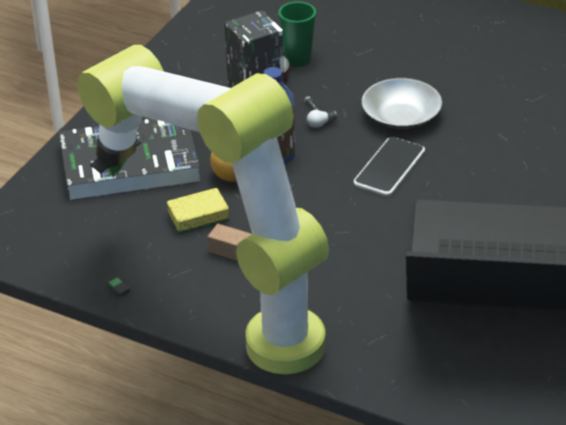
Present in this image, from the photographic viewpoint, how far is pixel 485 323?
8.218ft

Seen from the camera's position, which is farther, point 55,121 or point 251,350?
point 55,121

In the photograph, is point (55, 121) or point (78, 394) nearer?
point (78, 394)

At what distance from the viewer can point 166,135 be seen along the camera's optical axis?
2833 mm

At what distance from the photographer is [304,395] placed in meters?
2.416

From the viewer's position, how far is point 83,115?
294.0cm

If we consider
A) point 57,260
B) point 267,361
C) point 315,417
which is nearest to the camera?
point 267,361

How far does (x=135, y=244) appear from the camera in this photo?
2665mm

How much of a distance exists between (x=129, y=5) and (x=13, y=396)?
5.084 feet

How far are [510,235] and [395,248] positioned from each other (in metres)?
0.186

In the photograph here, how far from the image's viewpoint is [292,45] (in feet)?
9.859

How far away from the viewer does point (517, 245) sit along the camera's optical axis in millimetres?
2621

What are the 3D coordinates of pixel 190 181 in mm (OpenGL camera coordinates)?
(-157, 52, -2783)

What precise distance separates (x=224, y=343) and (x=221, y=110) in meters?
0.440

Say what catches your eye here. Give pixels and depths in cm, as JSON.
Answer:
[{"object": "cup", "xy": [297, 32], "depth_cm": 298.1}, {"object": "book", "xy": [141, 172], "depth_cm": 275.8}]

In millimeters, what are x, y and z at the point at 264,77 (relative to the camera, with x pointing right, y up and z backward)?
(-25, 186, -2257)

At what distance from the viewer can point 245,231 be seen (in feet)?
8.806

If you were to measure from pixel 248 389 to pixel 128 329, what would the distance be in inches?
41.67
